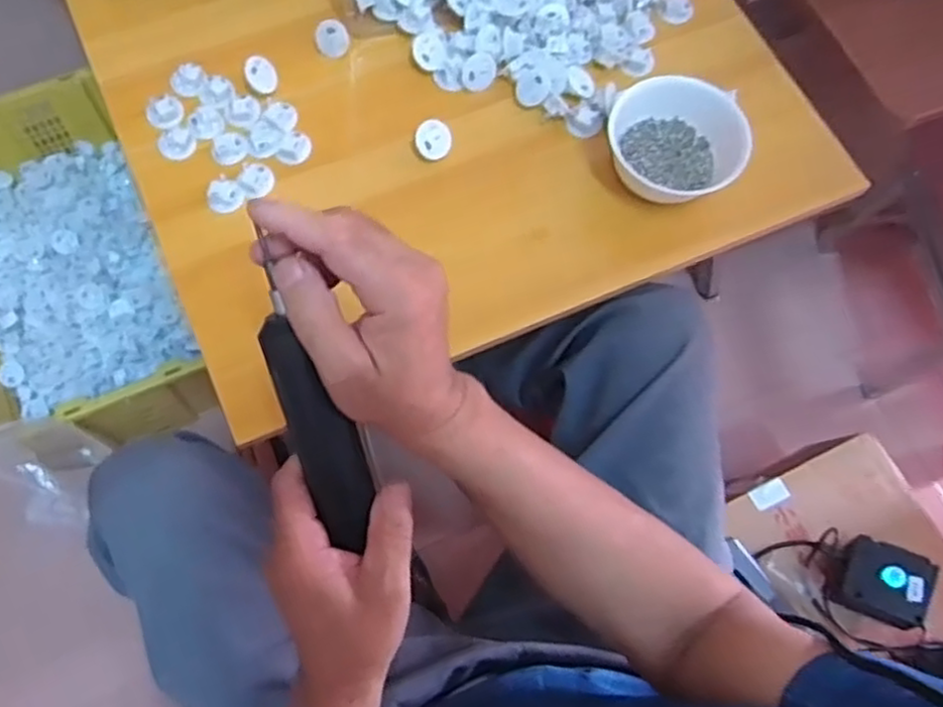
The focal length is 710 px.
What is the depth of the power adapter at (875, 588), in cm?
74.3
